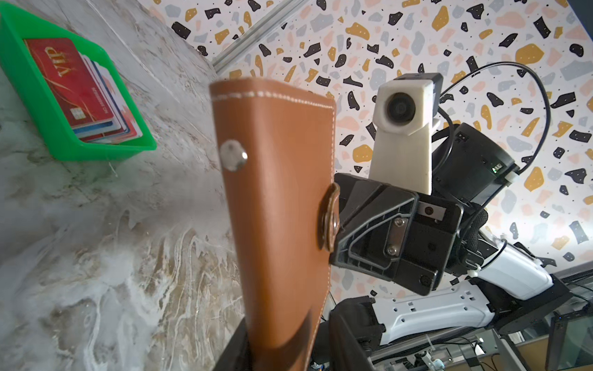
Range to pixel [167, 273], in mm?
260 millimeters
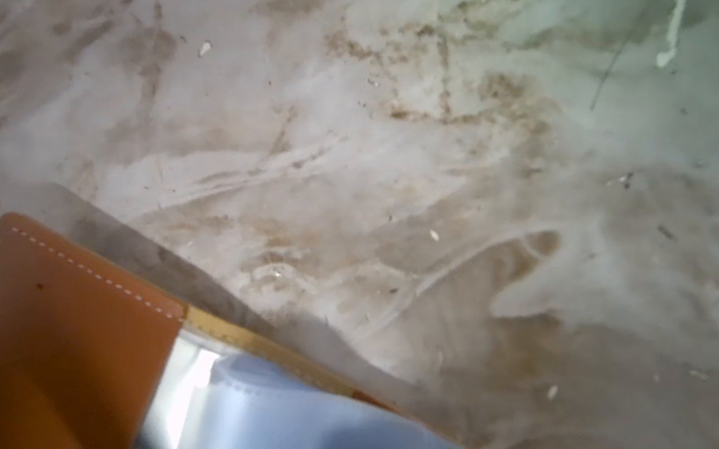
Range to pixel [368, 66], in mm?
110 millimeters
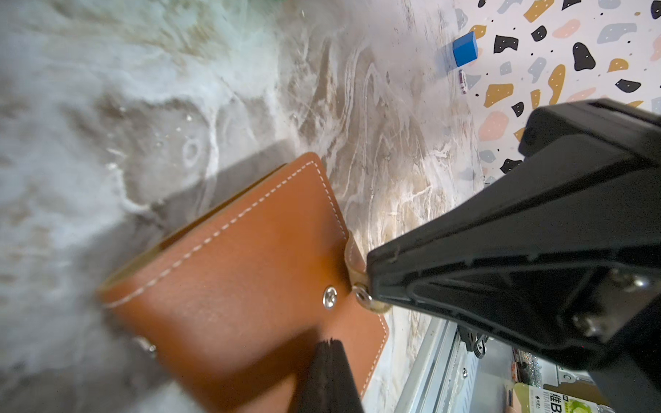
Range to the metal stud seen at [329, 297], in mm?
99 millimeters
